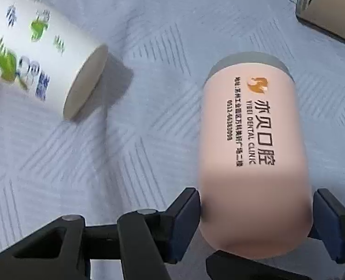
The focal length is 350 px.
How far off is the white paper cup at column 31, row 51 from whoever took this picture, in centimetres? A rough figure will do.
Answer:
The depth is 18 cm.
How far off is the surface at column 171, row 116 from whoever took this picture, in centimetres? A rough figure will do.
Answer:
The depth is 24 cm.
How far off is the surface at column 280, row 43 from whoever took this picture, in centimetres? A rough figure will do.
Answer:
The depth is 29 cm.
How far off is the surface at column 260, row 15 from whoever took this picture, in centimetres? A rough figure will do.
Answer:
The depth is 30 cm.
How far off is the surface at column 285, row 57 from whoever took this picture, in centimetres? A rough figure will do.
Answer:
The depth is 29 cm.
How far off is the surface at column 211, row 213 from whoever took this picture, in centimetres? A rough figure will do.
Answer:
The depth is 15 cm.
